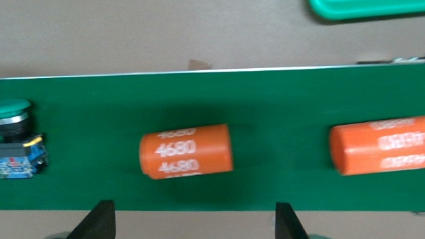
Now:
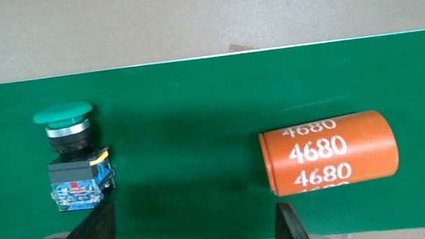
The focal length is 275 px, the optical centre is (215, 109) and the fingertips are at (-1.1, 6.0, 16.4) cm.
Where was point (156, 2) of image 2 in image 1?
[133, 21]
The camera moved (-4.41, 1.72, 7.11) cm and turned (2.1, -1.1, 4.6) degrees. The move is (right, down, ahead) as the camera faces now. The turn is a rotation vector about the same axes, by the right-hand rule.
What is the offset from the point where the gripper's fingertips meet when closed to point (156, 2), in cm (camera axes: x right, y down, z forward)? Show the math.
Match in image 1: (133, 21)
Lens distortion: small
Corrected for the turn = (133, 21) rotated by (-2.1, 1.1, -4.6) degrees = (133, 39)
Disparity in y = 39 - 2 = 37 px
Pixels from centre = 39 - 109 = -70 px
Depth = (focal length * move down - pixels from centre * move ahead) / disparity = (275 * 1.72 - (-70) * 7.11) / 37 = (473 - (-497.7)) / 37 = 970.7 / 37 = 26.2 cm
Right of the camera = (x - centre x) * depth / focal length = (156 - 215) * 26.2 / 275 = -5.6 cm
Down from the camera = (y - centre y) * depth / focal length = (2 - 109) * 26.2 / 275 = -10.2 cm
Offset = (right, down, depth) - fingertips = (-5.6, -10.2, 26.2) - (-1.1, 6.0, 16.4) = (-4.5, -16.2, 9.8) cm
Between the fingers? no
